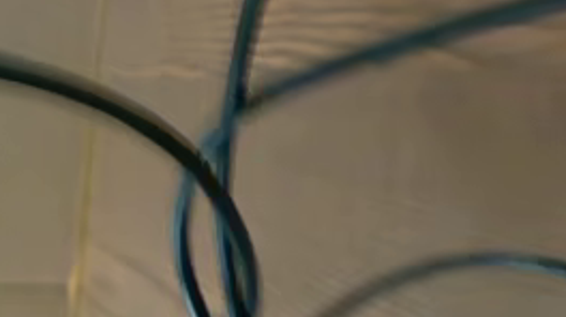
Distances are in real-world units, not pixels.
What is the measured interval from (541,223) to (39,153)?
2.126ft

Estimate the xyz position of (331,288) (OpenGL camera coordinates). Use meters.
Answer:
(0.030, -0.080, -0.422)

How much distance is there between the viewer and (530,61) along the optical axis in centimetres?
31.5

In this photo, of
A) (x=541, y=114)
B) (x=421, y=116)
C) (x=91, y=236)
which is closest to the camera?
(x=541, y=114)

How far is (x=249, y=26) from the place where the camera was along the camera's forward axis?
0.535 m

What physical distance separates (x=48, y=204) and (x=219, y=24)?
1.218 ft

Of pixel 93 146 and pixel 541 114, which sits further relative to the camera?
pixel 93 146

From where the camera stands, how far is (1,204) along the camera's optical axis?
2.608 ft

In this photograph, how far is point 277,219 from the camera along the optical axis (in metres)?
0.480

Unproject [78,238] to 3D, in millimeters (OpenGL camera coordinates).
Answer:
(-249, -99, -845)

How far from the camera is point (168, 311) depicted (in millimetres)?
621

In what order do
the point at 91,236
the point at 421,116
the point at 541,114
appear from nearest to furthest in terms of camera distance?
the point at 541,114
the point at 421,116
the point at 91,236

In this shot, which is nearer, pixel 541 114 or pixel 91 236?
pixel 541 114

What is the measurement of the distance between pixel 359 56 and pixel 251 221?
15.3 cm

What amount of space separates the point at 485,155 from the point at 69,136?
608mm

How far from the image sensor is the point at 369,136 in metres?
0.405

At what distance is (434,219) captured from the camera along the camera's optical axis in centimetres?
35.4

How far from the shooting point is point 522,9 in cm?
32.3

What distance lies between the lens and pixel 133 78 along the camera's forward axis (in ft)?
2.419

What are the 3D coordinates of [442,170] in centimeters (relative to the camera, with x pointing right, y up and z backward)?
(8.1, -0.7, -35.4)

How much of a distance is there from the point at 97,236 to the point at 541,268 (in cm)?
59.6
